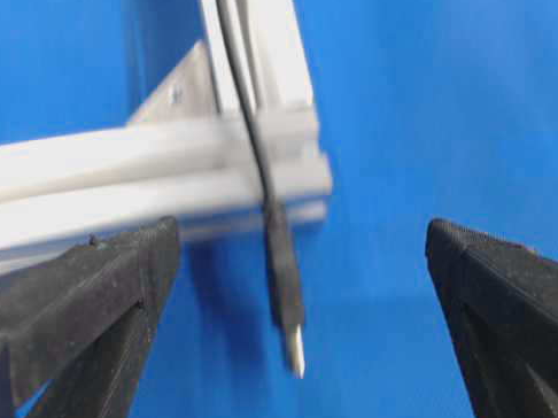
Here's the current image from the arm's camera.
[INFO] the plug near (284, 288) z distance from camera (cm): 21.4
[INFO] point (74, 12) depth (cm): 27.4
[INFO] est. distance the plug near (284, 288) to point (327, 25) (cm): 11.4
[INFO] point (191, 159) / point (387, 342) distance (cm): 8.4
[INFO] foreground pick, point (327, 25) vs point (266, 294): point (266, 294)
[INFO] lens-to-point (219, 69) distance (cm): 23.4
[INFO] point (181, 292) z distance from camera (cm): 23.2
